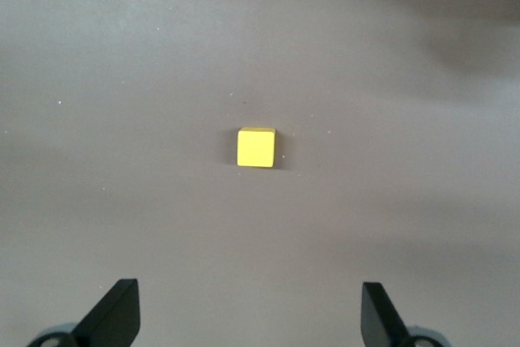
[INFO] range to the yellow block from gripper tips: 368 mm
